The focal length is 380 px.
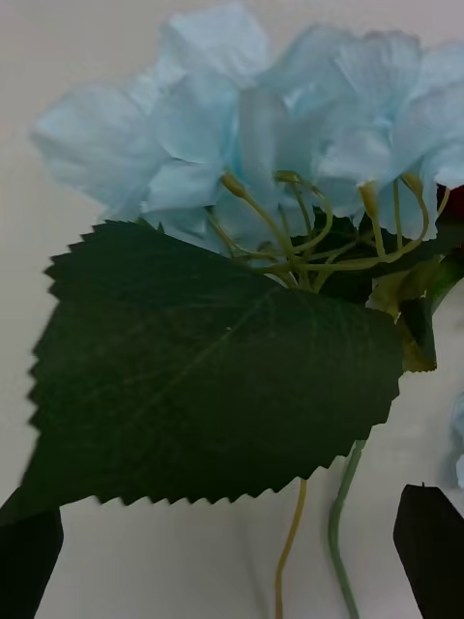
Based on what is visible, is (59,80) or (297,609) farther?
(297,609)

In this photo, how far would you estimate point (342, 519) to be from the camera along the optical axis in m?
0.232

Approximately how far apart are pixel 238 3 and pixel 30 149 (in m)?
0.120

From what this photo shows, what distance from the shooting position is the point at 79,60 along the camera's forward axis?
16.8cm

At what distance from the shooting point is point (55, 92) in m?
0.167

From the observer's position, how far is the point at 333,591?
23.7 centimetres

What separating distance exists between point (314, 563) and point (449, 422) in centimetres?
12.3

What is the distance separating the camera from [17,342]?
0.175 m

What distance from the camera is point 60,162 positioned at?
0.167 meters

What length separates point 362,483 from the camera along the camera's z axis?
0.761ft

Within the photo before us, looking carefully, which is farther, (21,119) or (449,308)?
(449,308)

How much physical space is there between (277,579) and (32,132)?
27.4cm

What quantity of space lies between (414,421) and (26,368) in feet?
0.733

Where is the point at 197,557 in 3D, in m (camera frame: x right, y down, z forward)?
(-0.018, 0.139, 0.211)

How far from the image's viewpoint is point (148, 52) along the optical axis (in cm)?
17.4

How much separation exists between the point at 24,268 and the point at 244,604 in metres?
0.225

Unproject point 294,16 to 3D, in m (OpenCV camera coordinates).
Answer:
(0.032, -0.148, 0.189)

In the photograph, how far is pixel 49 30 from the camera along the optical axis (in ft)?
0.537

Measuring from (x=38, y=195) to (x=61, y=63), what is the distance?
0.059 metres

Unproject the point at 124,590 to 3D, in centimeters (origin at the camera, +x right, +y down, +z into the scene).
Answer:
(-5.7, 15.2, 20.2)

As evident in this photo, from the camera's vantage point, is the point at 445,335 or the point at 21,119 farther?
the point at 445,335
